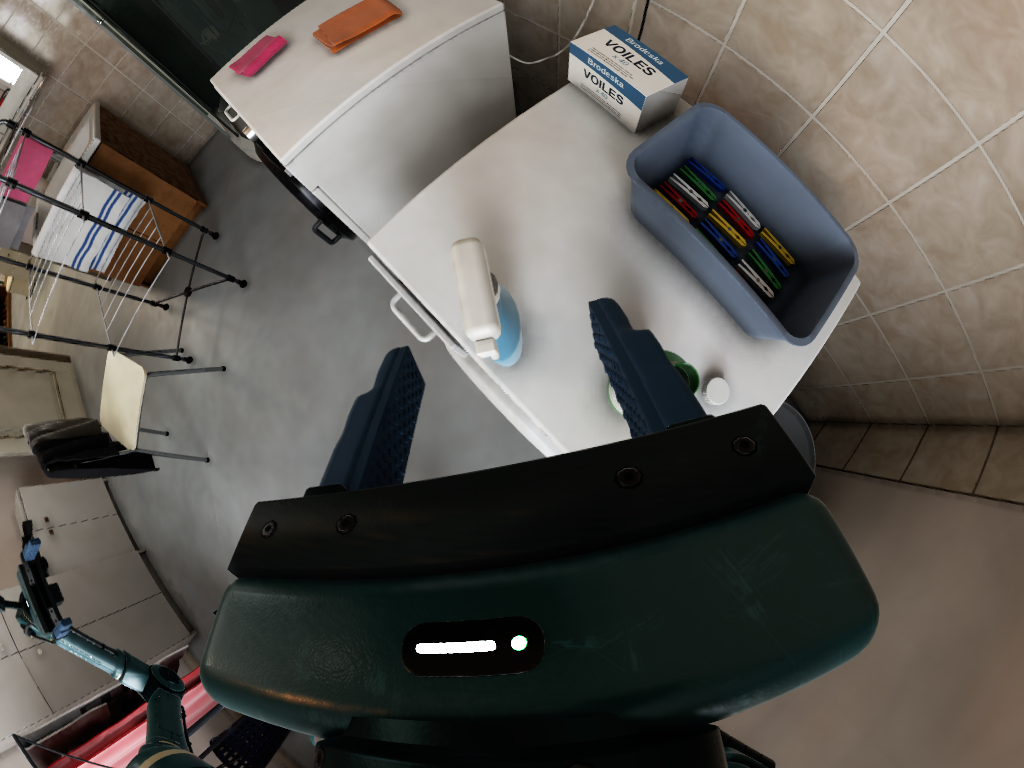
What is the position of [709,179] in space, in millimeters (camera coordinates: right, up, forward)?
(297, 308, 480)

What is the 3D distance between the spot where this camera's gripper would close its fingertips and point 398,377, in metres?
0.04

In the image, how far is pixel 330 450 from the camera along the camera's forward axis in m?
1.39

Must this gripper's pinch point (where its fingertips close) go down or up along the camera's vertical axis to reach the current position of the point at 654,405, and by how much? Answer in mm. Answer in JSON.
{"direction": "down", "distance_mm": 21}

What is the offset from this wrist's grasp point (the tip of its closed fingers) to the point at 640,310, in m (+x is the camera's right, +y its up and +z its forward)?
(0.173, 0.081, 0.338)

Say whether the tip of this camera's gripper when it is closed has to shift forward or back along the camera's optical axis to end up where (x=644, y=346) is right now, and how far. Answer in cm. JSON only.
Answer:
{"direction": "back", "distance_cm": 4.4}

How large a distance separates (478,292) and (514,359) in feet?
0.66

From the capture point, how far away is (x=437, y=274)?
1.682ft

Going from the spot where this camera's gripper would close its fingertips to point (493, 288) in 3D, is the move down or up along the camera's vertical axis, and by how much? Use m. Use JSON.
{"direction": "up", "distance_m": 0.057}

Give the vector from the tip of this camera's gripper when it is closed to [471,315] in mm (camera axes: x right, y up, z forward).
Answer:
(-23, 30, 103)

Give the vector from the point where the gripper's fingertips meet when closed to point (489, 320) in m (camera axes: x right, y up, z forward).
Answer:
(-0.011, 0.026, 0.103)

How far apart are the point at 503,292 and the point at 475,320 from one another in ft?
0.40

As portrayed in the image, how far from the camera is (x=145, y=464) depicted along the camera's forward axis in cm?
105.7

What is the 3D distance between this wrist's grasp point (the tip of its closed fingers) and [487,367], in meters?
0.35

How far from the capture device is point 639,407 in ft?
0.30

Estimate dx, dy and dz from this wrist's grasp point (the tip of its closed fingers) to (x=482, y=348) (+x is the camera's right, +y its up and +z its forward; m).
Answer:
(-0.016, 0.008, 0.108)

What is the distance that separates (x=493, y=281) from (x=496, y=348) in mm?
60

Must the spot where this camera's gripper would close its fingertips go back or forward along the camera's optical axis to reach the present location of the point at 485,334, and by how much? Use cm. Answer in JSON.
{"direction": "forward", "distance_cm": 10.5}

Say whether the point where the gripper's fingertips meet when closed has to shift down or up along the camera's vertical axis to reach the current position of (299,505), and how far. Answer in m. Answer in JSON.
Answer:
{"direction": "down", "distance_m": 0.041}

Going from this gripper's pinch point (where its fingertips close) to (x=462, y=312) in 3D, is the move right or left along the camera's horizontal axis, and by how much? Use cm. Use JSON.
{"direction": "left", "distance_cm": 3.0}
